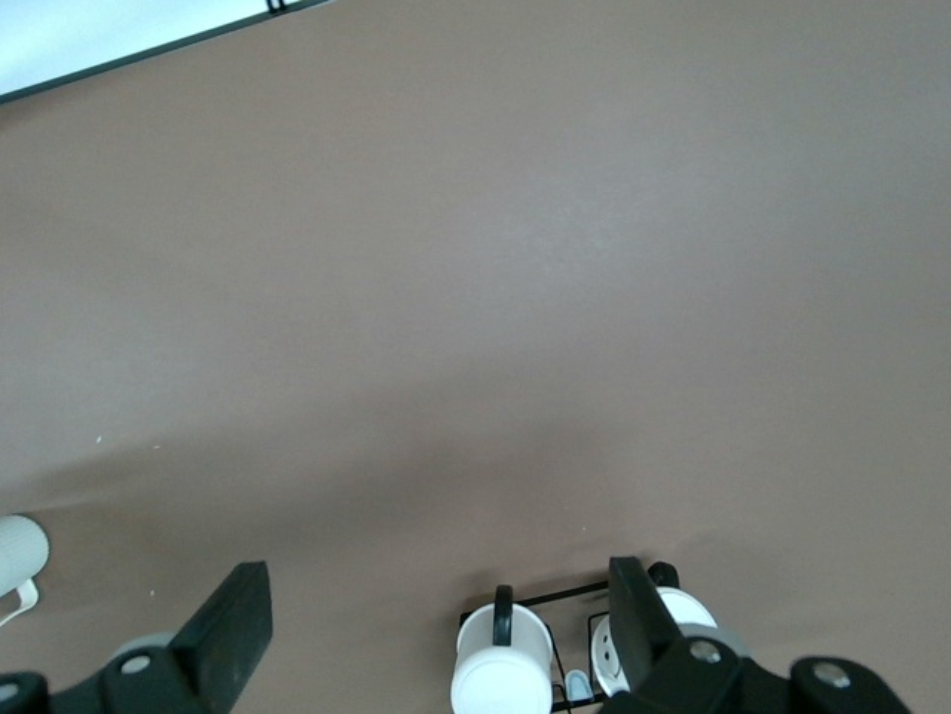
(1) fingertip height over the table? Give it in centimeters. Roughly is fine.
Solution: 45
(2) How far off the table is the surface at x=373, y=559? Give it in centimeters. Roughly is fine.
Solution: 0
